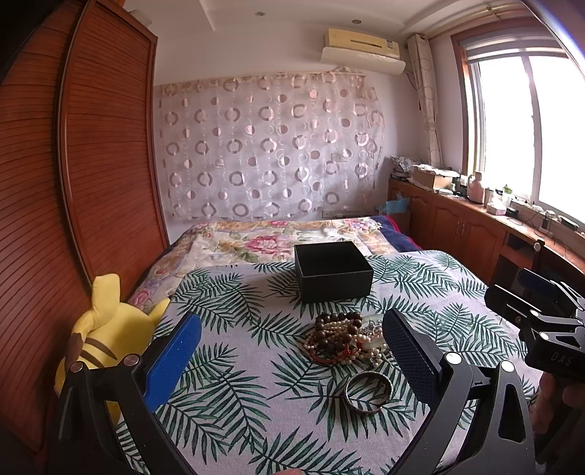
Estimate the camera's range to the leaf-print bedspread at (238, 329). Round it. About 33 centimeters.
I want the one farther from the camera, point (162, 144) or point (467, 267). Point (162, 144).
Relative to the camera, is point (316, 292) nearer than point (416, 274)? Yes.
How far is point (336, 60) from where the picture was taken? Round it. About 158 centimeters.
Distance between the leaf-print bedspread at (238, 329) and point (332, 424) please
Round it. About 20 centimeters.
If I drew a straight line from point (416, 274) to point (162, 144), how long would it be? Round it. About 236 centimeters.
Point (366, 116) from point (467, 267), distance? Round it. About 170 centimeters.
